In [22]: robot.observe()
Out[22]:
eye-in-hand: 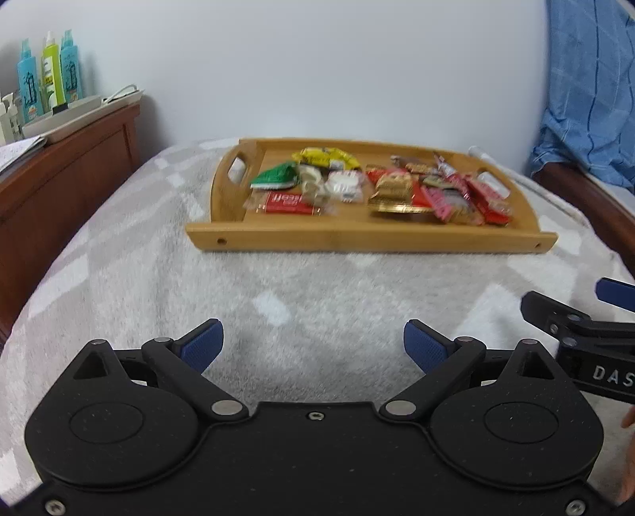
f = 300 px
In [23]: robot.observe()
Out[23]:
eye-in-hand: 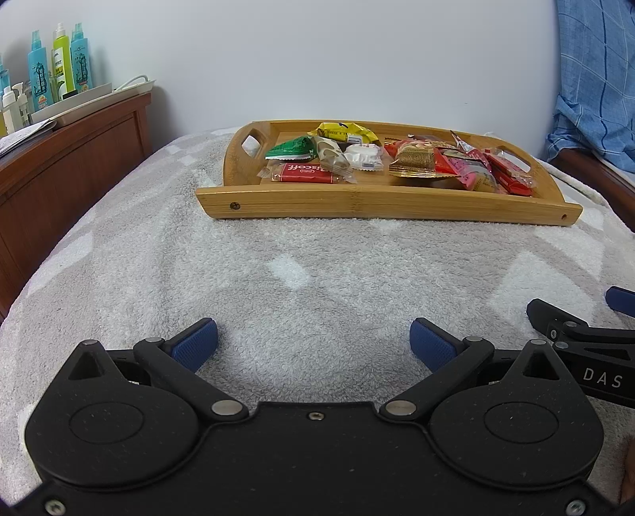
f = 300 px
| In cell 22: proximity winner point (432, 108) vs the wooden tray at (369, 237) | the wooden tray at (369, 237) |
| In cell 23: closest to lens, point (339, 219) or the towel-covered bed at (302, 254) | the towel-covered bed at (302, 254) |
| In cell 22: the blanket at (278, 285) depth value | 225 mm |
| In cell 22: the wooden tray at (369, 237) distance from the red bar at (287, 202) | 93 mm |
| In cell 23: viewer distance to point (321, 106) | 578 mm |
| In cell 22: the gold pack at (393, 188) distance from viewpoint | 275 mm |
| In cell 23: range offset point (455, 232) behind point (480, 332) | 75 mm |
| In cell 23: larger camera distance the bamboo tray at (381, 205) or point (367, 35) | point (367, 35) |
